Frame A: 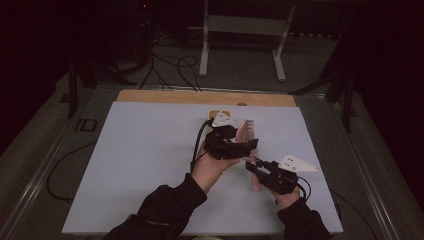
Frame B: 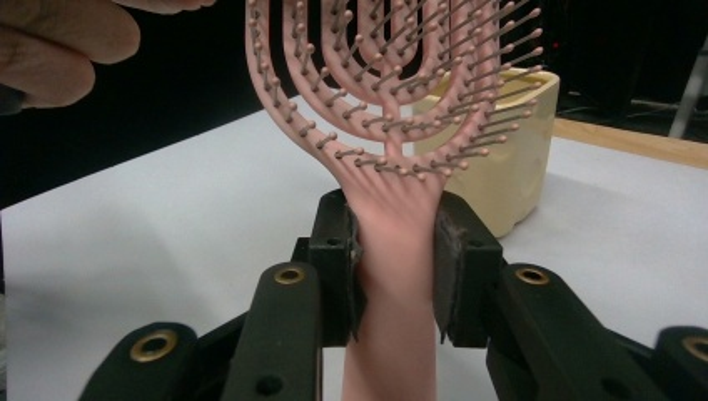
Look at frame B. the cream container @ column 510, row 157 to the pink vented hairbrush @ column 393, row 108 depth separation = 0.15 meters
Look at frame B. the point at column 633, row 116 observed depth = 1.78 meters
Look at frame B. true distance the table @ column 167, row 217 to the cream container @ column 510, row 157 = 0.33 meters
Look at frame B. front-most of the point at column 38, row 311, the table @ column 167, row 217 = The point at column 38, row 311
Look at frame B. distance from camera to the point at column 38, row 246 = 0.36 meters
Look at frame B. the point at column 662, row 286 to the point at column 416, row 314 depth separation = 0.14 meters
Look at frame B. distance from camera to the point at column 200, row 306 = 0.26 meters
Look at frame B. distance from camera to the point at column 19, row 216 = 0.42 meters
